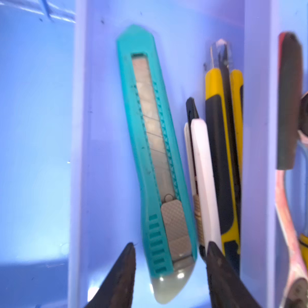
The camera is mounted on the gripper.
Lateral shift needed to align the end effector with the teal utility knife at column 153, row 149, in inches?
Best guess: 0.3 in left.
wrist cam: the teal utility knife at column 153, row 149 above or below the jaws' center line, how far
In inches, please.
1.6 in up in the wrist view.
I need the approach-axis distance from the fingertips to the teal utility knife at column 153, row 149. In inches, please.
It's 1.3 in.
